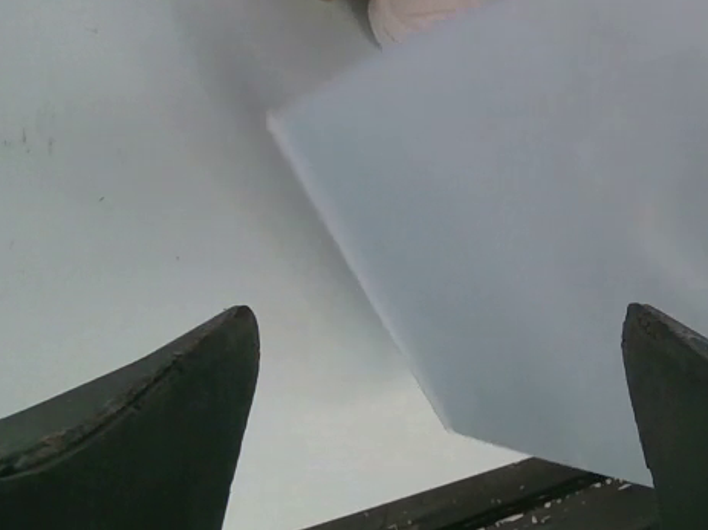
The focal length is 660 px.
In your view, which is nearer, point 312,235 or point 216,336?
point 216,336

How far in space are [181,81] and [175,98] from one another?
0.015 metres

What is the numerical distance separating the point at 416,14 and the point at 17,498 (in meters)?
0.527

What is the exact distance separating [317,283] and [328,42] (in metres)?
0.202

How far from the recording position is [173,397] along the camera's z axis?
10.8 centimetres

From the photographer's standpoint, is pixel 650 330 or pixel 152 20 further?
pixel 152 20

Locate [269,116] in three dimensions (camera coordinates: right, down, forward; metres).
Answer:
(-0.059, -0.107, 0.484)

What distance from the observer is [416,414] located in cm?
46.4

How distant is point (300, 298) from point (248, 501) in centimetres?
13.0

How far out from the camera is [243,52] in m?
0.492

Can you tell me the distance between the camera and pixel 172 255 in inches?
16.79

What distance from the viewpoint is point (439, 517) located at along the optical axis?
17.65 inches

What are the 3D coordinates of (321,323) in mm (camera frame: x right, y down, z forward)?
(-20, 39, 454)

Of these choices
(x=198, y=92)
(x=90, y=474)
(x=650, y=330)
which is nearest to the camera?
(x=90, y=474)

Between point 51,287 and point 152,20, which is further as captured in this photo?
point 152,20

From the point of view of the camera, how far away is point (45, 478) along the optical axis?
7.6 cm

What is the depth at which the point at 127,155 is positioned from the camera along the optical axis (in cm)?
43.4

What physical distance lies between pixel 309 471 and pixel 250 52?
0.979ft

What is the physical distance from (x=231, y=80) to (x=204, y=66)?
0.066 ft

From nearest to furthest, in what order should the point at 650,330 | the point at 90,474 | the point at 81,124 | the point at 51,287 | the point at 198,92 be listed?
the point at 90,474
the point at 650,330
the point at 51,287
the point at 81,124
the point at 198,92

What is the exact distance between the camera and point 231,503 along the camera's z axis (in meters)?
0.400

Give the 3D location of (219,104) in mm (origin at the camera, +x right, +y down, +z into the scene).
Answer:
(-92, -112, 470)

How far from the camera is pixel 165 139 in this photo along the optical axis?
1.464 ft
